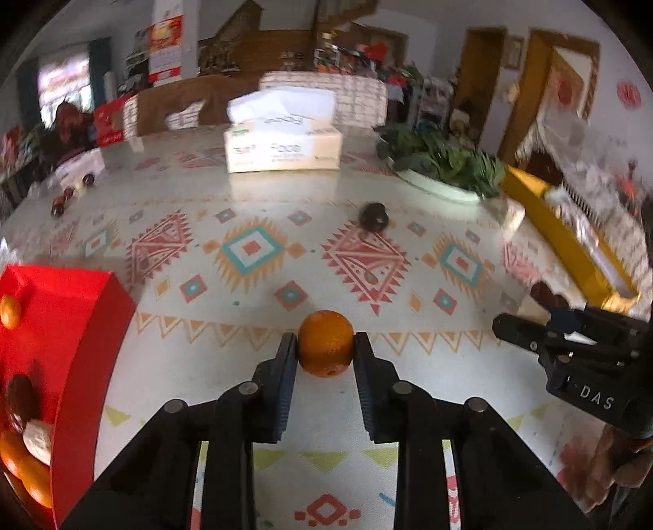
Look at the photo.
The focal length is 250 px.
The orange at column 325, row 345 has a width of 2.4 centimeters.
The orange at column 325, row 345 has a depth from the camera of 10.4 centimeters.
